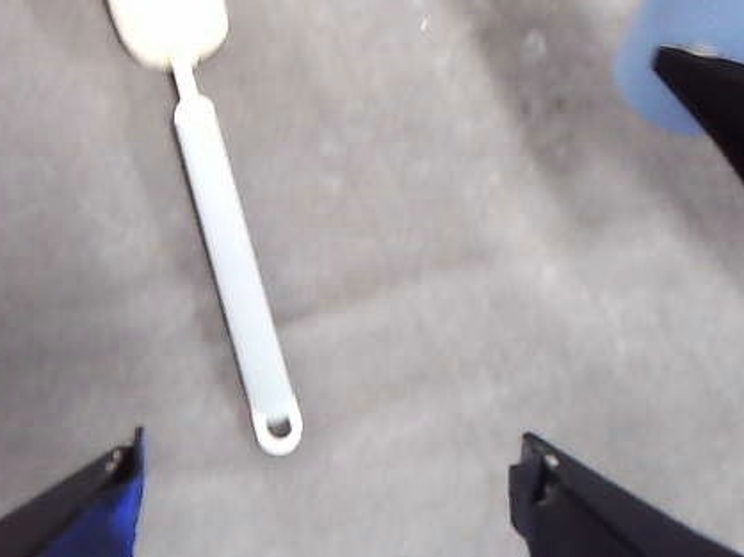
Report fingertip-to-brush handle seen at (x=276, y=419) range. Measure in cm. Round it.
=> 21
